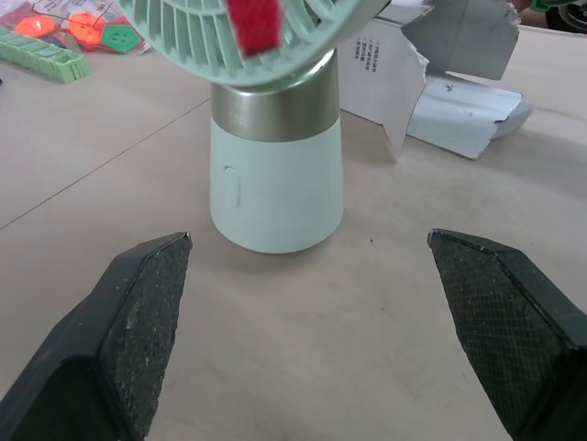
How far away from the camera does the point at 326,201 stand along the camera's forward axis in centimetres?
19.1

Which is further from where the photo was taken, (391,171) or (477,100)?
(477,100)

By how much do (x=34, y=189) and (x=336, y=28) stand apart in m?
0.234

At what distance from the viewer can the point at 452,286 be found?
9.0cm

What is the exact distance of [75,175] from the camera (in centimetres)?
25.1

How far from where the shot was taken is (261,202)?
0.178m

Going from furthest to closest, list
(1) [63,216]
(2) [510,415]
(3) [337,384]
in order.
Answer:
(1) [63,216]
(3) [337,384]
(2) [510,415]

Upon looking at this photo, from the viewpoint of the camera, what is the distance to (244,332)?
16.7 cm

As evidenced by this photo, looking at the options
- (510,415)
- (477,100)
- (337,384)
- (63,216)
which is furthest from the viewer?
(477,100)

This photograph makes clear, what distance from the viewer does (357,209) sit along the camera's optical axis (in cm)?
23.3

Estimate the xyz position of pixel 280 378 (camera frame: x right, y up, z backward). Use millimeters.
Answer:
(-5, -67, -151)

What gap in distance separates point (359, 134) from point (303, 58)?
0.673 feet

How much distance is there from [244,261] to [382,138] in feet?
0.554

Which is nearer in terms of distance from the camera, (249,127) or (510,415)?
(510,415)

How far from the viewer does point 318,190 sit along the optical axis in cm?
18.4

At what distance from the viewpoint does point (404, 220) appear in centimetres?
22.6

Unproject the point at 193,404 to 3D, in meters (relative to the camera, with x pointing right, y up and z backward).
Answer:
(-0.039, -0.073, -0.142)

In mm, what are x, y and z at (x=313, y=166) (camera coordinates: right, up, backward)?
(10, 26, -175)

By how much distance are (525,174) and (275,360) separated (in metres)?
0.236

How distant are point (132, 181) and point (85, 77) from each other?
203 millimetres

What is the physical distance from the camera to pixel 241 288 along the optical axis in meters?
0.185

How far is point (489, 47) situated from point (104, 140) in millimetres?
355

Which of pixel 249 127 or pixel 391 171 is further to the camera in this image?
pixel 391 171
